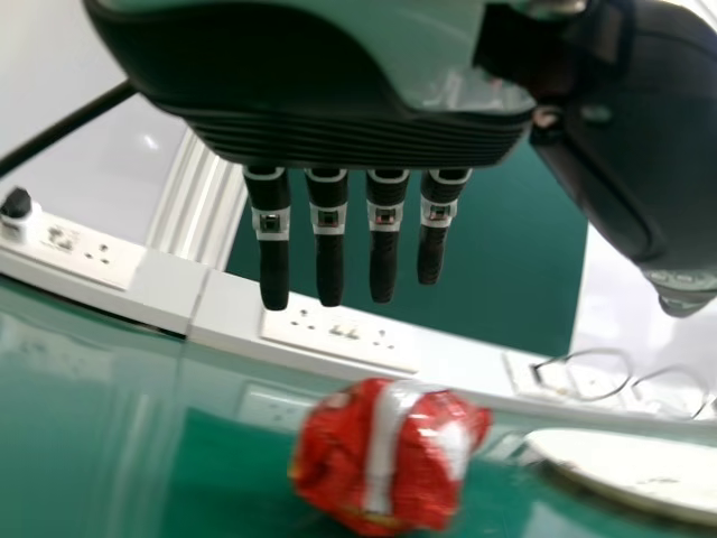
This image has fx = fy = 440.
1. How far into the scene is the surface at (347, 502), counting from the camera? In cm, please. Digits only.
12.1
